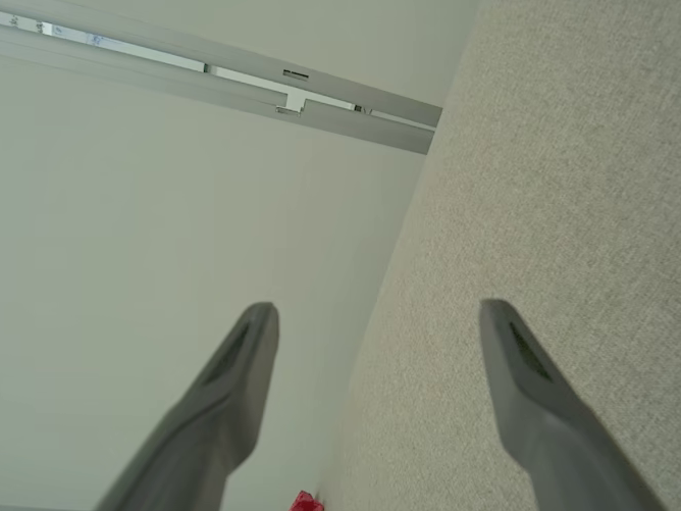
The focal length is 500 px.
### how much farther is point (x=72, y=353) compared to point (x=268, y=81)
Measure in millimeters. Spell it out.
Two hundred four millimetres

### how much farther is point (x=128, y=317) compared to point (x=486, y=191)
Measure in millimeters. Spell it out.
Five hundred eighty-seven millimetres

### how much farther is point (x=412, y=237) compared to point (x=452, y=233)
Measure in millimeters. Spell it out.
Ninety-four millimetres

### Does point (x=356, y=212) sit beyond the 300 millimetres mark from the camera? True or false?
True

